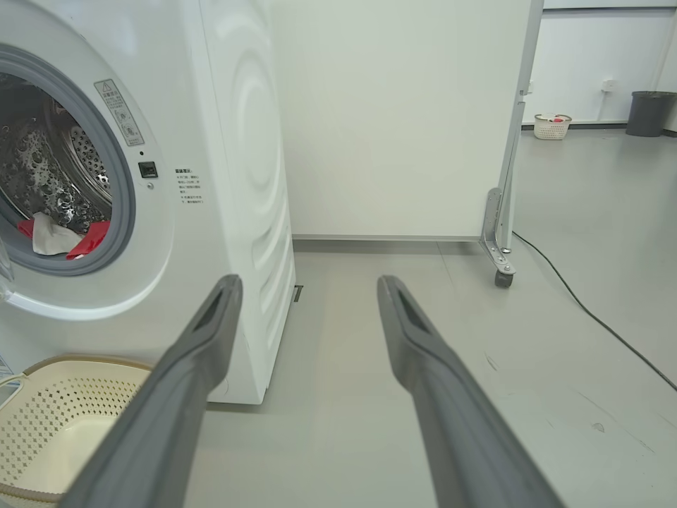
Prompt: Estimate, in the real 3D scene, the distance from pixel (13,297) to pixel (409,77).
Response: Around 0.991 metres, point to point.

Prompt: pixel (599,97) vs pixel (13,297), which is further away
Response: I'd go with pixel (599,97).

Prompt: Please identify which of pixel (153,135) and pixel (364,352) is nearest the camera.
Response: Pixel (153,135) is closer.

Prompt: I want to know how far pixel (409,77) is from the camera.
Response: About 0.928 metres from the camera.

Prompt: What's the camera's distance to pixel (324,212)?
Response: I'd estimate 1.085 metres.

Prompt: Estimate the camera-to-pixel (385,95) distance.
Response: 0.946 metres or so.

